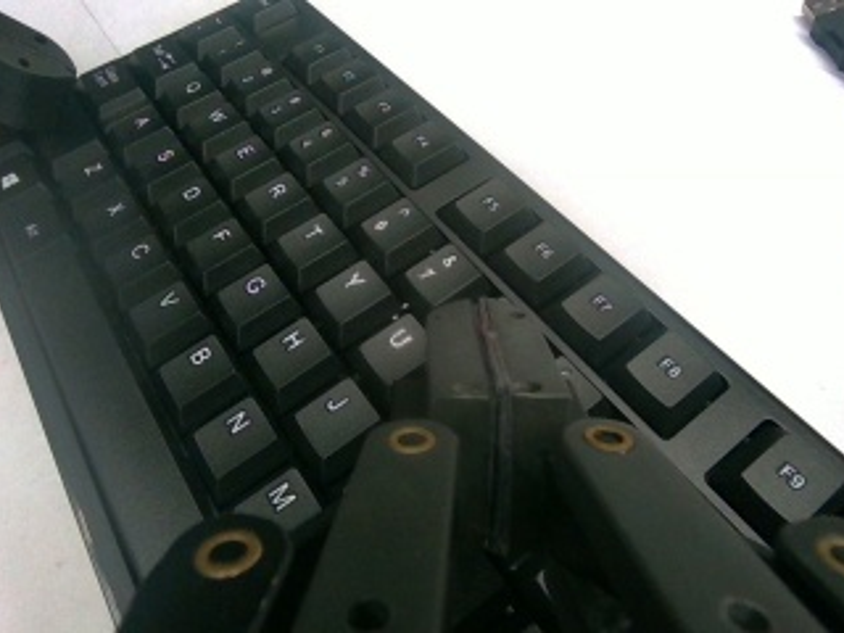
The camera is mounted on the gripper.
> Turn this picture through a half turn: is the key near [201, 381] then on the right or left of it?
Right.
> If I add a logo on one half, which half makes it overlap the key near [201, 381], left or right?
Left.
